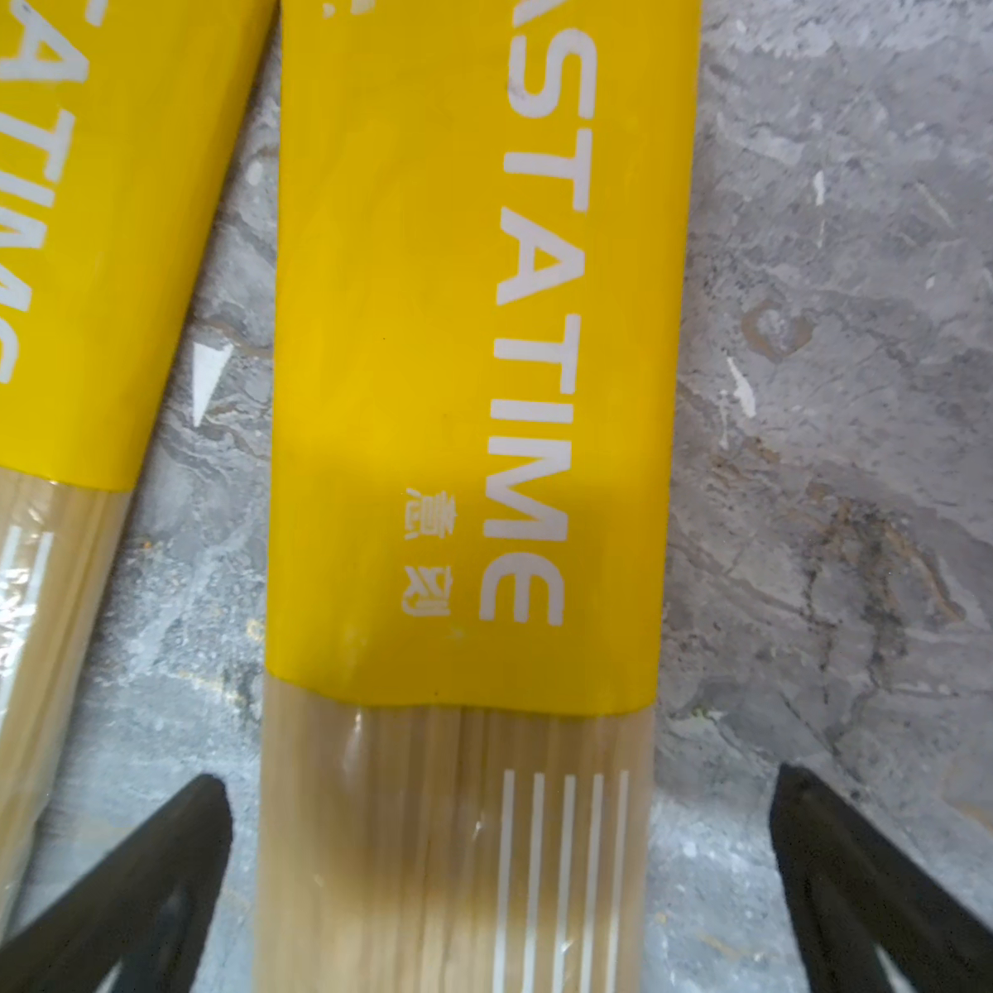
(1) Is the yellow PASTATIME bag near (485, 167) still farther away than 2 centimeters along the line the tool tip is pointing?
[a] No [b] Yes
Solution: b
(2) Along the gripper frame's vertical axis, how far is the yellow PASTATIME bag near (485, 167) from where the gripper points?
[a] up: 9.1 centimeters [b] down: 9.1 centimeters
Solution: a
